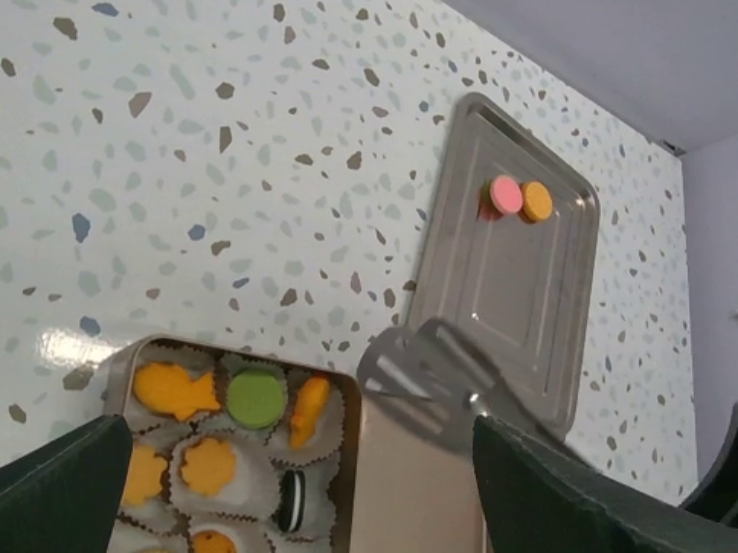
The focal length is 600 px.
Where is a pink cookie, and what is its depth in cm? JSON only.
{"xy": [502, 191], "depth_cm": 67.1}
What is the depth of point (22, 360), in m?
0.395
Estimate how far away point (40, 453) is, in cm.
11.2
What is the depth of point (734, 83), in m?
0.818
